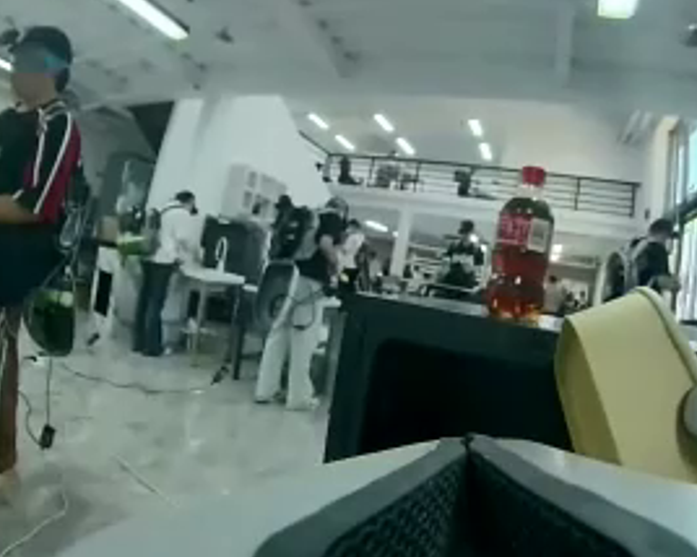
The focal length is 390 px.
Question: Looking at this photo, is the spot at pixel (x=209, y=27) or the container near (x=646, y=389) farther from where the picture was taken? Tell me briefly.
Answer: The spot at pixel (x=209, y=27).

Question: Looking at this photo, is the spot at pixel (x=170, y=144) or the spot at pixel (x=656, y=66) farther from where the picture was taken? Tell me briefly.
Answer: The spot at pixel (x=170, y=144).

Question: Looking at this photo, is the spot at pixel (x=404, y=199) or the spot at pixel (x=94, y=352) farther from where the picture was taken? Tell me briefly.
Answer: The spot at pixel (x=404, y=199).

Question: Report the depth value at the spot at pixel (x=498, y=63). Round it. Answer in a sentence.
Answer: I'd estimate 258 centimeters.

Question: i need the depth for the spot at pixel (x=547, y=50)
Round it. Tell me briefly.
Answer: Around 228 centimeters.

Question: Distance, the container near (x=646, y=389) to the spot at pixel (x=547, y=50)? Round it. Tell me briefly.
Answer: About 300 centimeters, straight-line.

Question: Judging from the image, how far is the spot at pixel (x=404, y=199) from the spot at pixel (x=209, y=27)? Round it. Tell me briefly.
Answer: roughly 273 centimeters

